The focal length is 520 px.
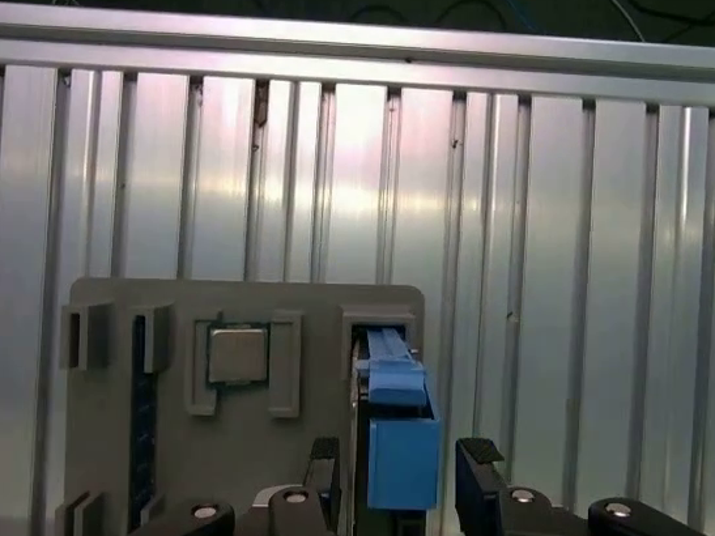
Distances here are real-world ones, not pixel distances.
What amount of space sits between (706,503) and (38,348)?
0.414 meters

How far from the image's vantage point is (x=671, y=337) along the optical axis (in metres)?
0.311

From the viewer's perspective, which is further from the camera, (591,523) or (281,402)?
(281,402)

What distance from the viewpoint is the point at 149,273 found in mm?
311

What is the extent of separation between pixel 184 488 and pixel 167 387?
0.060 meters

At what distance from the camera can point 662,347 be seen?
31.1 cm

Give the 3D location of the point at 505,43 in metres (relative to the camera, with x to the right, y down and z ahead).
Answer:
(0.089, -0.136, 0.308)

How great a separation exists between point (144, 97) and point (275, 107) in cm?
7.9

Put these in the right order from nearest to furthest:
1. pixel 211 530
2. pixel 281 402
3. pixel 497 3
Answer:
pixel 211 530
pixel 281 402
pixel 497 3

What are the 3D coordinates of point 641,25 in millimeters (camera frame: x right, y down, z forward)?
(638, -546, 1134)

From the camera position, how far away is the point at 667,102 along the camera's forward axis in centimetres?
31.1

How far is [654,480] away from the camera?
311 mm

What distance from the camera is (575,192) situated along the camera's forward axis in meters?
0.311

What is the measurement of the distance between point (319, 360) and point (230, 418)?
0.062m

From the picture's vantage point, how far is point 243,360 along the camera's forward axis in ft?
0.967

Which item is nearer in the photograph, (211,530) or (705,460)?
(211,530)

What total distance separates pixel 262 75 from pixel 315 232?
100 millimetres

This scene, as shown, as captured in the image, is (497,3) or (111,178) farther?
(497,3)

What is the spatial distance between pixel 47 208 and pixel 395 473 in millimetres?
271

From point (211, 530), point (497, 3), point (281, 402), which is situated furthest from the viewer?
point (497, 3)

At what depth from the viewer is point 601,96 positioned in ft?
1.018

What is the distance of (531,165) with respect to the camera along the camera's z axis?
31.0 centimetres

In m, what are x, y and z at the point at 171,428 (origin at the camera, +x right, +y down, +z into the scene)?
(-0.108, 0.093, 0.303)
